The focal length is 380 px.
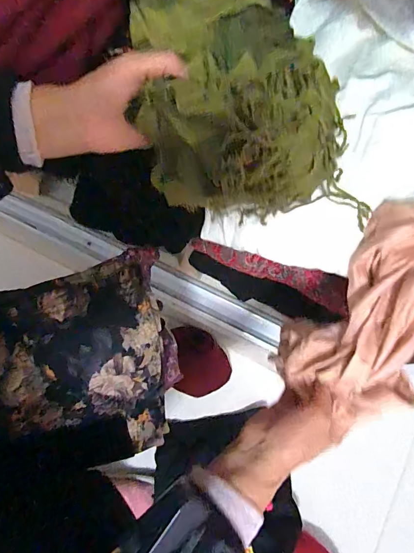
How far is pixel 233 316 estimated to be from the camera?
0.71 m

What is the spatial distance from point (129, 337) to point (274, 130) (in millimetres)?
227

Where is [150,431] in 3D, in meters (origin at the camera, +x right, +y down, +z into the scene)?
(-0.065, 0.174, 0.413)

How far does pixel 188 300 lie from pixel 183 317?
4.1cm

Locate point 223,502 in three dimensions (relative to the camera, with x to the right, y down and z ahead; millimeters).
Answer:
(11, 183, 304)

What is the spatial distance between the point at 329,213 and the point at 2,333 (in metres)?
0.33

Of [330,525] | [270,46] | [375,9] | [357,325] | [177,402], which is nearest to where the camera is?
[270,46]

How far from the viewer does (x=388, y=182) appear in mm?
384

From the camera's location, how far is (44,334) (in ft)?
1.14

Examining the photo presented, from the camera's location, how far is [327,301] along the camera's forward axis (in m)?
0.53

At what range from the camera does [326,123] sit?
0.29 metres

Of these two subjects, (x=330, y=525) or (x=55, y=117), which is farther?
(x=330, y=525)

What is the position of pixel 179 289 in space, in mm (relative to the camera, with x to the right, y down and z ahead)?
(-56, 26, 706)

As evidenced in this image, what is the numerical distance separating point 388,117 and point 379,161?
37mm

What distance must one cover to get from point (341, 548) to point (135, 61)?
962 millimetres

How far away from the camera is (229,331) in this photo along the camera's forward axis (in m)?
0.71

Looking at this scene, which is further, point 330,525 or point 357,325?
point 330,525

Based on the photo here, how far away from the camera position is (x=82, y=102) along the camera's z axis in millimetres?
301

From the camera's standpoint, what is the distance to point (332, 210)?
375 mm

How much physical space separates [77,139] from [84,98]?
0.04m

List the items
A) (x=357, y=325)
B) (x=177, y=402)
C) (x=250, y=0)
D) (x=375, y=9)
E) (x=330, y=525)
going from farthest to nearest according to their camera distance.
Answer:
1. (x=330, y=525)
2. (x=177, y=402)
3. (x=375, y=9)
4. (x=357, y=325)
5. (x=250, y=0)

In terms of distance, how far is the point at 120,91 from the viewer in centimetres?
29.8

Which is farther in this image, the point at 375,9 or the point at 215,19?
the point at 375,9
